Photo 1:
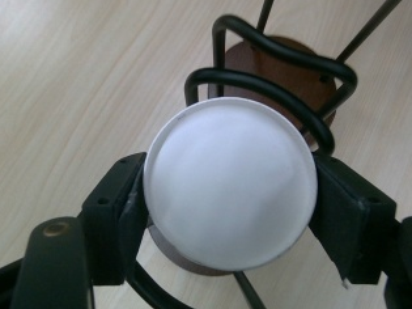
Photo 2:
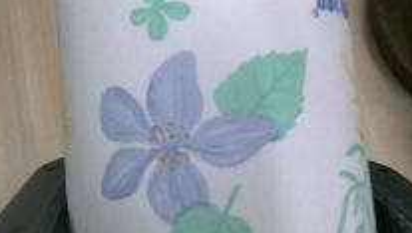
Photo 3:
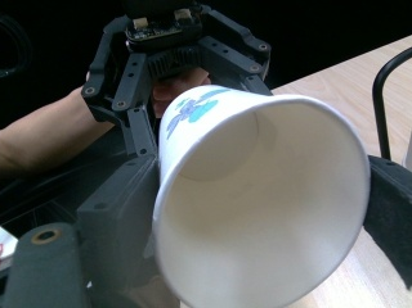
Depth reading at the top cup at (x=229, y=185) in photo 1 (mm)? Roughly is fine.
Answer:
83 mm
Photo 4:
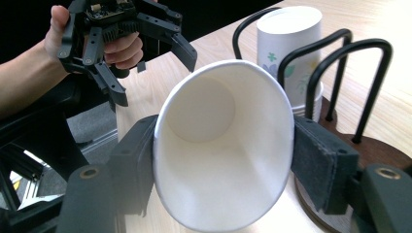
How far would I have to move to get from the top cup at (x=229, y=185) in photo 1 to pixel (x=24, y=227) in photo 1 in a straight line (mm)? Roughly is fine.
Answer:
213 mm
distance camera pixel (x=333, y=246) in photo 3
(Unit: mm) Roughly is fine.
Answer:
94 mm
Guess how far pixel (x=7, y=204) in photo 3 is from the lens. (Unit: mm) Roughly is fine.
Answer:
419 mm
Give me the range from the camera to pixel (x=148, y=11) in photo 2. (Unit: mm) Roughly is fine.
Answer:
56 mm
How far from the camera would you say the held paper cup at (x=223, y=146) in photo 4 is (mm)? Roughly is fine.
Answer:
159 mm
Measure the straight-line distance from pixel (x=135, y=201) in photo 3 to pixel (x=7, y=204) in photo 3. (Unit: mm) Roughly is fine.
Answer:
436 mm
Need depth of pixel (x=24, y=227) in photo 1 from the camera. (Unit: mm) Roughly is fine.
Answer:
223 mm
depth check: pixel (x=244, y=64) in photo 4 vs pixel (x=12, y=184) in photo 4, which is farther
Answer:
pixel (x=12, y=184) in photo 4
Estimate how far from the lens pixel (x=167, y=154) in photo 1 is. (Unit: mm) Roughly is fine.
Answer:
85 mm
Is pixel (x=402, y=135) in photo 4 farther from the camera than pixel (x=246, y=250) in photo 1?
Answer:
yes
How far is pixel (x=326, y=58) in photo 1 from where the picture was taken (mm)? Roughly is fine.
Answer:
114 mm
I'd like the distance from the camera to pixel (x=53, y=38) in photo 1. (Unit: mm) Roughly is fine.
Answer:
259 mm
